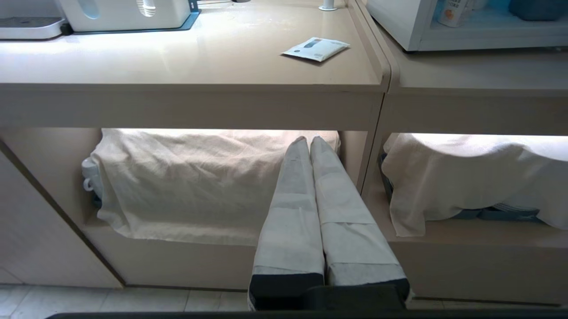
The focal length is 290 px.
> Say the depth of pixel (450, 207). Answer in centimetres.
About 83.9 cm
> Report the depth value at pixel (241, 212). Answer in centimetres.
About 86.4 cm
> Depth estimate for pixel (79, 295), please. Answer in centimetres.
About 114.1 cm
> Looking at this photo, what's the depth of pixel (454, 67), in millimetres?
About 551 mm
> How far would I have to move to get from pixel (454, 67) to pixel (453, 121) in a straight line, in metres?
About 0.104 m
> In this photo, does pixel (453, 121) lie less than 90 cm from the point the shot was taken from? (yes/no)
Yes
